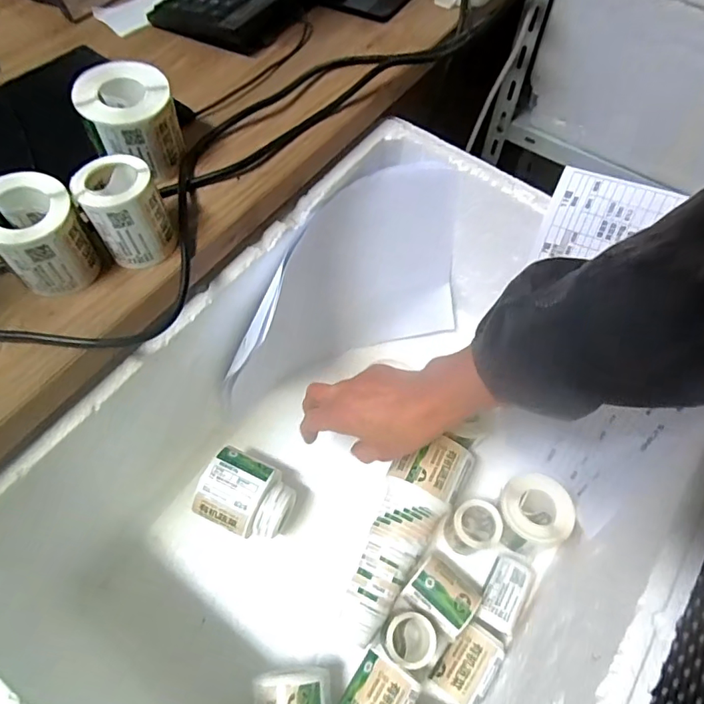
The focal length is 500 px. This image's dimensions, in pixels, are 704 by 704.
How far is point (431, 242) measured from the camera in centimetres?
55.7

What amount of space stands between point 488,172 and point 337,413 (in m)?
0.267

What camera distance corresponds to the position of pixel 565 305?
0.309 meters

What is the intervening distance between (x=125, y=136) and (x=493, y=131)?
0.598 metres

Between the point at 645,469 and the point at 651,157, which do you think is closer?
the point at 645,469

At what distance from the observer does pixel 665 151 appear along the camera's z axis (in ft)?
2.123

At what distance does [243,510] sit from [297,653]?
0.143m

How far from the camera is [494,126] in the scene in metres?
0.771

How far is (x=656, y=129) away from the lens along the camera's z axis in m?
0.638

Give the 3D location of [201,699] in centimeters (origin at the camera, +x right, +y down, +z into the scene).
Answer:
(-13.8, 31.9, 45.9)

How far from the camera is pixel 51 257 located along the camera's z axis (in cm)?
31.0

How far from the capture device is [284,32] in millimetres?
498

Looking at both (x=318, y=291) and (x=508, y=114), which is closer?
(x=318, y=291)

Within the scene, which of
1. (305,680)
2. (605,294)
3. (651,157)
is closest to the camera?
(605,294)

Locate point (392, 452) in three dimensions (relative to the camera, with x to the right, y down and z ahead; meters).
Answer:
(0.034, 0.084, 0.418)

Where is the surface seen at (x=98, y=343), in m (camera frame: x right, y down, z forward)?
(-0.164, -0.006, 0.323)

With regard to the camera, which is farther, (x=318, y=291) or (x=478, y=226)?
(x=318, y=291)

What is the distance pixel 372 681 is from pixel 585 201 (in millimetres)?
449

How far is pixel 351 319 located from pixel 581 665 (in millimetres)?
394

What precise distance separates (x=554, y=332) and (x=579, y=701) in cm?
22.1

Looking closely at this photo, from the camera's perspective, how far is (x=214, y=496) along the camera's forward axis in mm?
466

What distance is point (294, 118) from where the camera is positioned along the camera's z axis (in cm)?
43.8

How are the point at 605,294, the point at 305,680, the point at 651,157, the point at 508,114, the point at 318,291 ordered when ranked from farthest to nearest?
the point at 508,114 > the point at 651,157 > the point at 318,291 > the point at 305,680 > the point at 605,294
